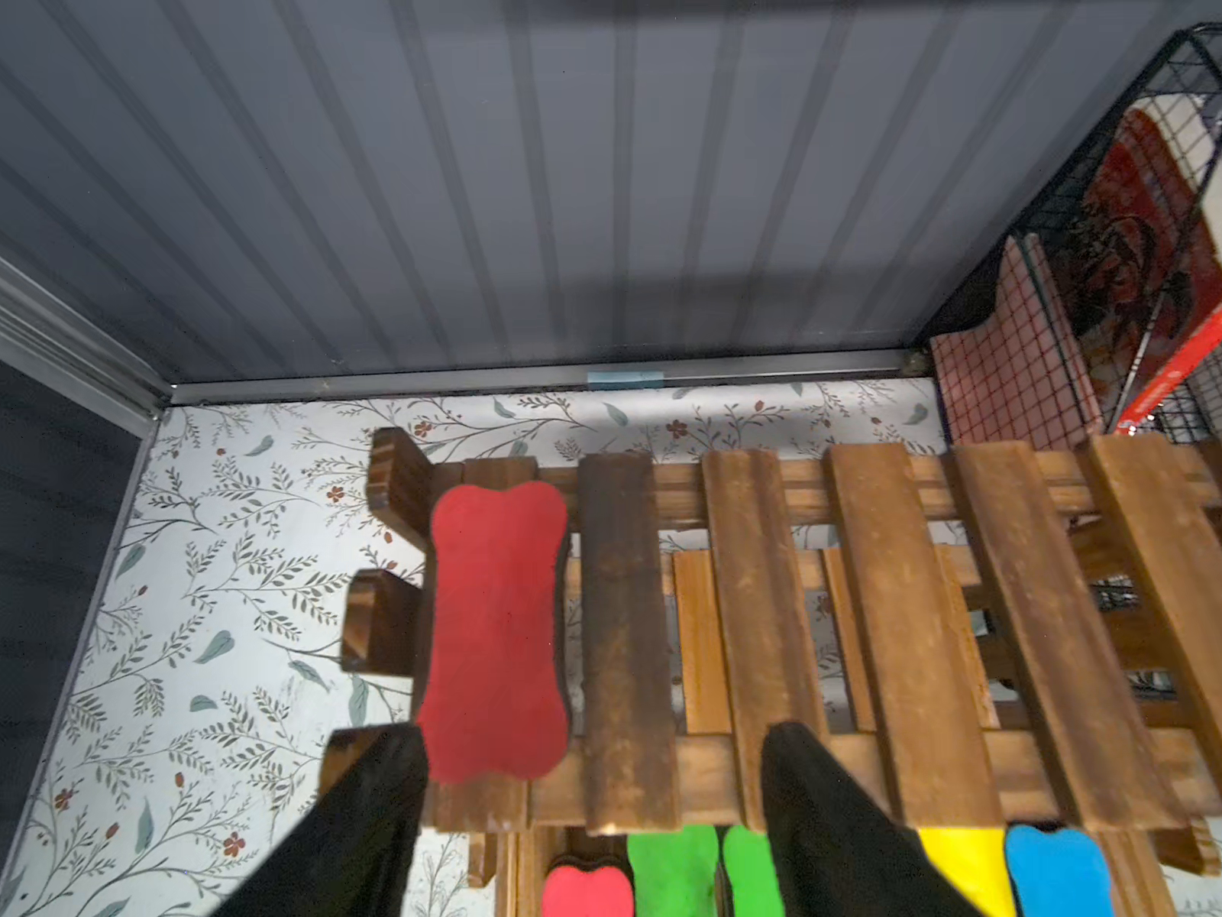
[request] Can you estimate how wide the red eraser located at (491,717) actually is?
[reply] 3.3 centimetres
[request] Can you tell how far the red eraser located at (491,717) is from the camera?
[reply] 13.0 centimetres
